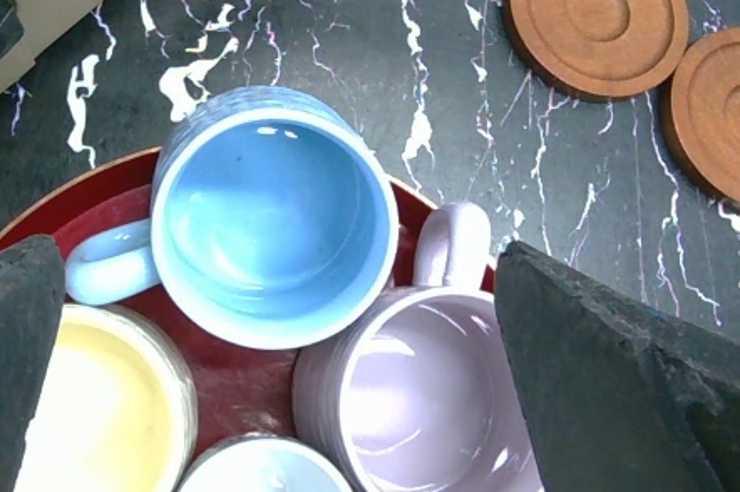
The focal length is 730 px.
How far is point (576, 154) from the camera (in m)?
0.398
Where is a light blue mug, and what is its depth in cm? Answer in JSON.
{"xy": [270, 218], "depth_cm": 33.1}
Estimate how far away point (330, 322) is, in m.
0.272
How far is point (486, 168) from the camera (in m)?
0.389
